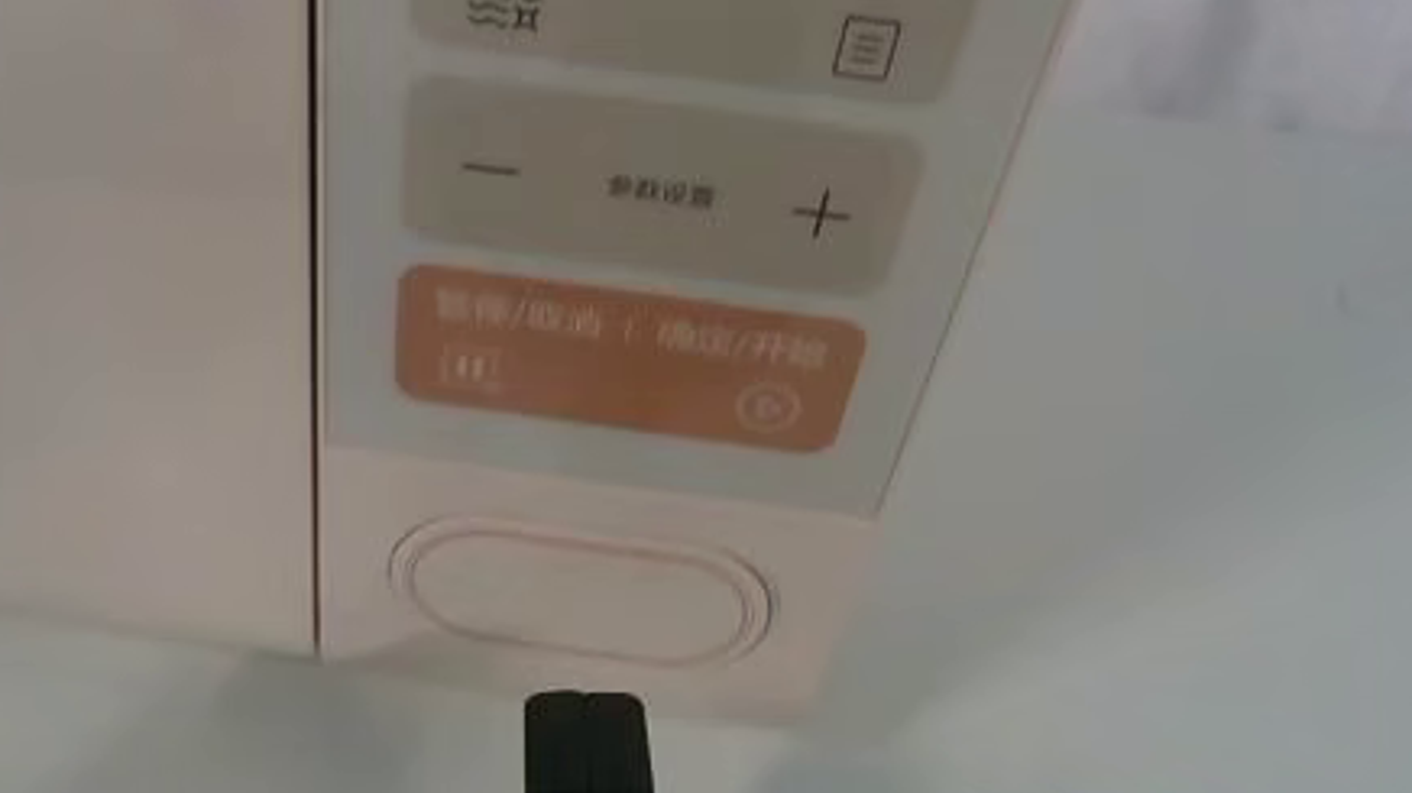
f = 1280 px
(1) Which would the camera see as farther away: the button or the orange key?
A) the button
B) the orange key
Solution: A)
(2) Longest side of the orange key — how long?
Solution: 2 in
